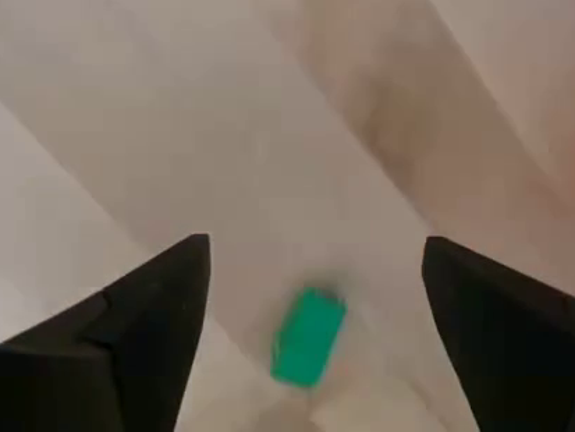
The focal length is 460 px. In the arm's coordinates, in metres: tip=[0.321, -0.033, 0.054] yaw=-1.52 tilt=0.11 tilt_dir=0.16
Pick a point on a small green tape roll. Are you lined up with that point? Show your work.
Small green tape roll: pixel (306, 333)
Going straight down, the gripper lands at: (309, 190)
Offset right in the picture ≈ -0.001 m
Offset up in the picture ≈ -0.051 m
Picture right, in the arm's axes = (cos(yaw), sin(yaw)) = (cos(-1.52), sin(-1.52)) = (0.051, -0.999)
Picture up, in the arm's axes = (-sin(yaw), cos(yaw)) = (0.999, 0.051)
Move = offset right · picture right + offset up · picture up = -0.001 · (0.051, -0.999) + (-0.051) · (0.999, 0.051) = (-0.051, -0.002) m
Goal = tip + move = (0.321, -0.033) + (-0.051, -0.002) = (0.270, -0.035) m
Distance to move = √((-0.051)² + (-0.002)²) = 0.051 m
Lined up (within 0.02 m)? 0.051 ≥ 0.02, so no
